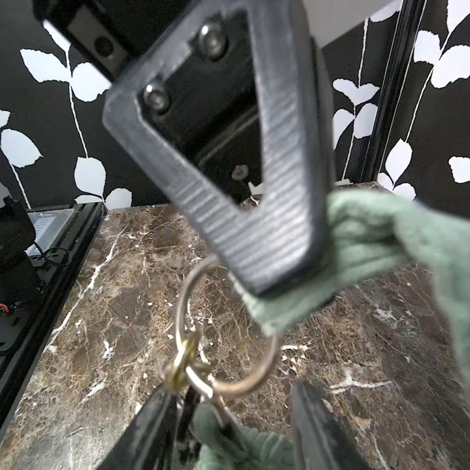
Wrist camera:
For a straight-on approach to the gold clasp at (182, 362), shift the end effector 1.4 centimetres to the left and 2.3 centimetres up.
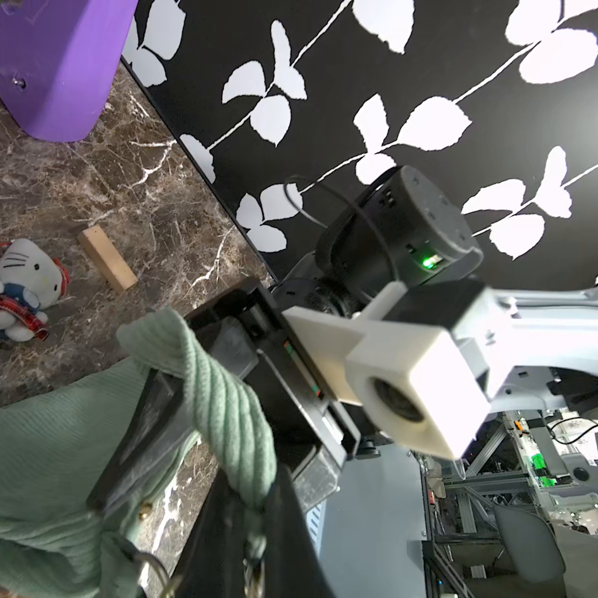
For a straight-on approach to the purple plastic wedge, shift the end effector 19.9 centimetres to the left and 12.3 centimetres up.
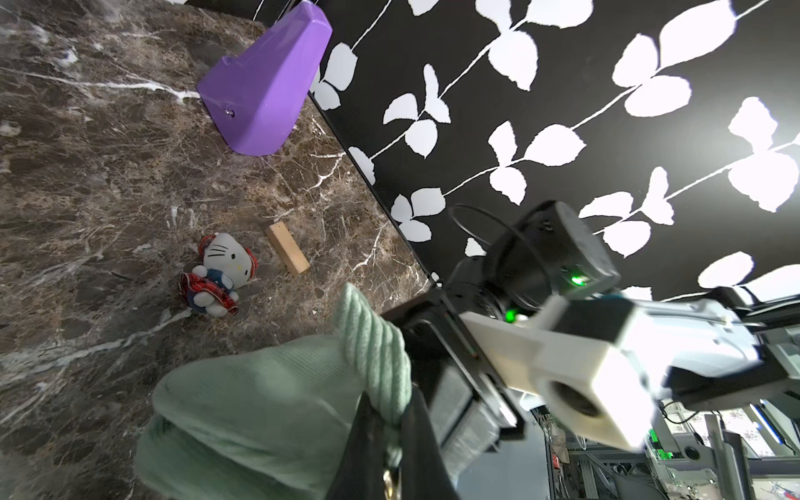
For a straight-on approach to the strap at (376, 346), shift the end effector 0.5 centimetres to the left and 2.5 centimetres up.
